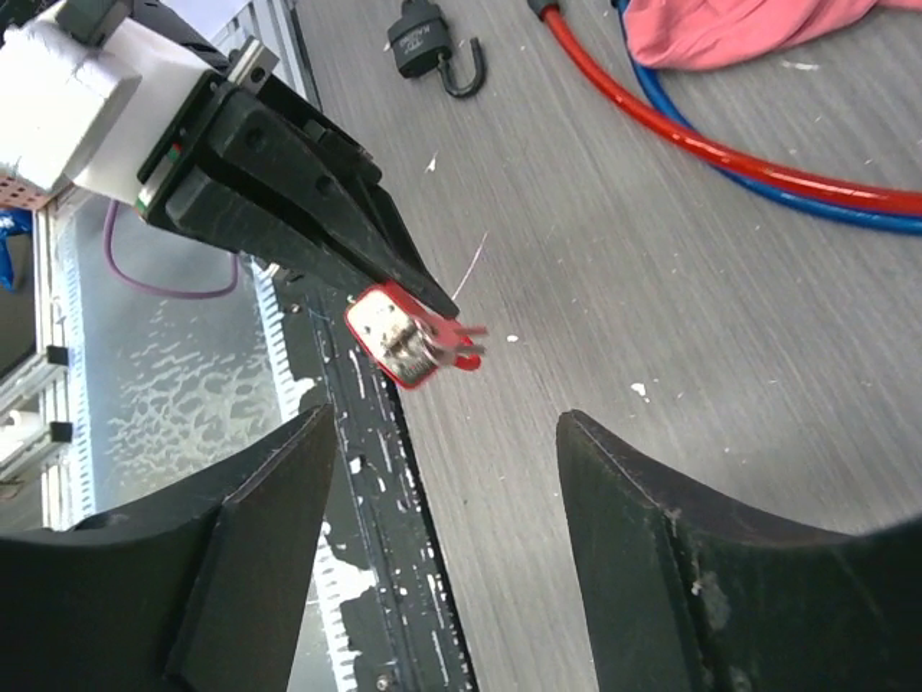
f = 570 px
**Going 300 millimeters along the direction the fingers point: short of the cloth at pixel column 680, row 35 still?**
Yes

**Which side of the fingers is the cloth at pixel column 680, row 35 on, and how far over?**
167 millimeters to the right

